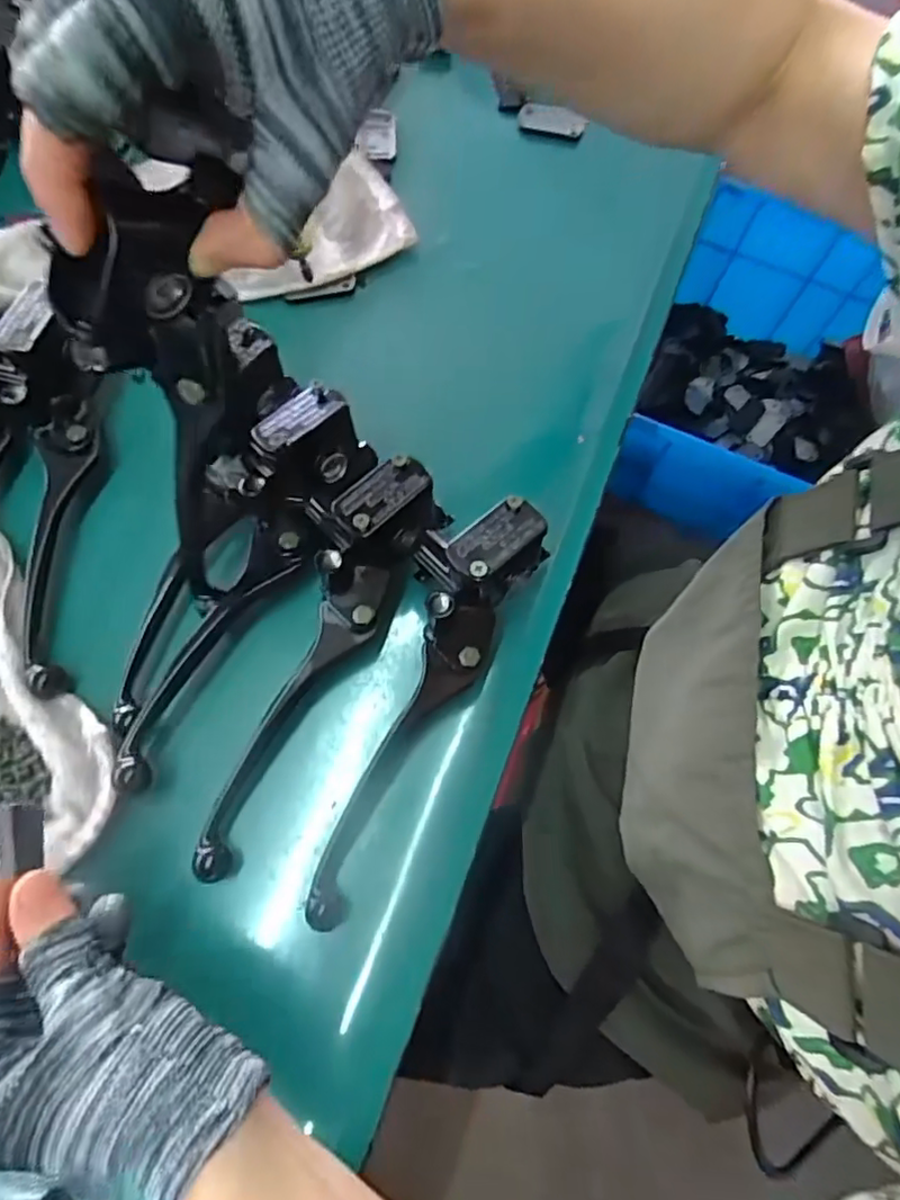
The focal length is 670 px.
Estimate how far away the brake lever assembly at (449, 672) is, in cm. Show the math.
Edges: (535, 508), (305, 921)
Actual size ≈ 24.0 cm
Apparent size = √((535 - 305)² + (921 - 508)²) = 473 px
Distance from the camera = focal length · actual size / apparent size = 670 · 24.0 / 473 = 34.0 cm
